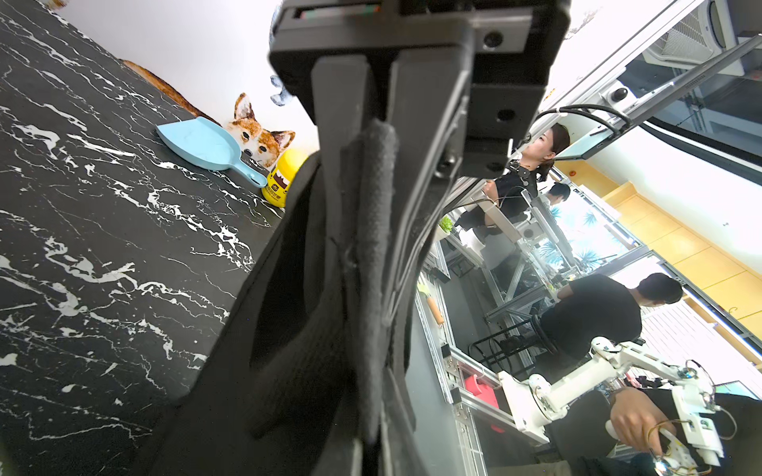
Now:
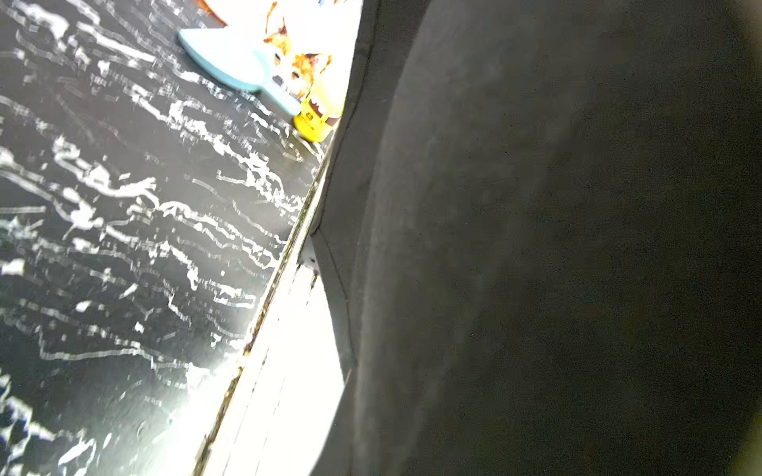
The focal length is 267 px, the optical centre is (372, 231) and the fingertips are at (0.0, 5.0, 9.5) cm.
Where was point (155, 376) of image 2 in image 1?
[133, 446]
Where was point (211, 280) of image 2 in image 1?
[185, 349]
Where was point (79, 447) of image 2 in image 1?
out of view
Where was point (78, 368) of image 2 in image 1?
[63, 445]
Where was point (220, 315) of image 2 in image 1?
[193, 382]
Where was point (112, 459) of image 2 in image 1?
out of view
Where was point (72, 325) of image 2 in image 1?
[57, 407]
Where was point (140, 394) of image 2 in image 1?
[118, 466]
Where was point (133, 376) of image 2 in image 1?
[113, 448]
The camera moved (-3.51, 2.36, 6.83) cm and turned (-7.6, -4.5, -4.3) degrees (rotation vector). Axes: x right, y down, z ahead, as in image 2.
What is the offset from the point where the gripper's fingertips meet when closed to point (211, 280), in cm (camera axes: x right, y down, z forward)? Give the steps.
Same point in image 1: (185, 349)
Lens distortion: small, but non-square pixels can throw off triangulation
Depth: about 29.7 cm
Right of the camera: about -17.9 cm
Down from the camera: about 5.1 cm
Offset = (right, down, depth) - fingertips = (-17.9, 5.1, 29.7) - (0.0, 5.0, 9.5) = (-17.9, 0.1, 20.2) cm
Is that point where the fingertips would close? no
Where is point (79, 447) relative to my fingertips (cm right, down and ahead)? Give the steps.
Same point in image 1: out of view, so can't triangulate
Depth: about 18.7 cm
Right of the camera: about -20.6 cm
Down from the camera: about 14.3 cm
Offset = (right, down, depth) - fingertips = (-20.6, 14.3, 18.7) - (0.0, 5.0, 9.5) = (-20.6, 9.3, 9.2) cm
Is that point where the fingertips would close? no
